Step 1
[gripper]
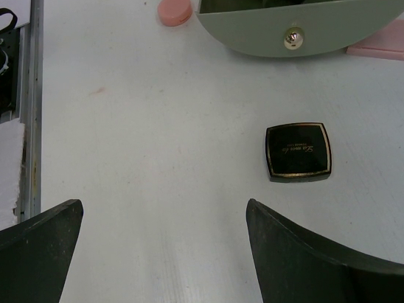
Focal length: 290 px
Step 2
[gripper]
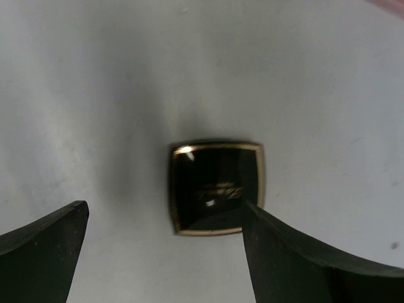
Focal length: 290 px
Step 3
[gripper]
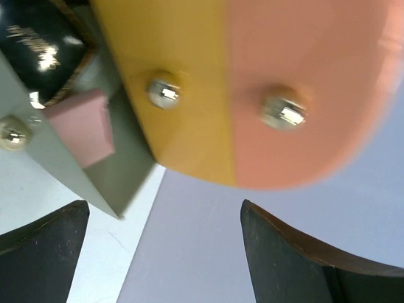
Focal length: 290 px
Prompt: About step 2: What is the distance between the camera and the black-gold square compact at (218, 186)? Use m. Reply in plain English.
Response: The black-gold square compact at (218, 186) lies at roughly 0.196 m from the camera.

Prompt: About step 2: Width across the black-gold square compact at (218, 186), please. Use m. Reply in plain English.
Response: A gripper closing on the black-gold square compact at (218, 186) needs an opening of about 0.069 m.

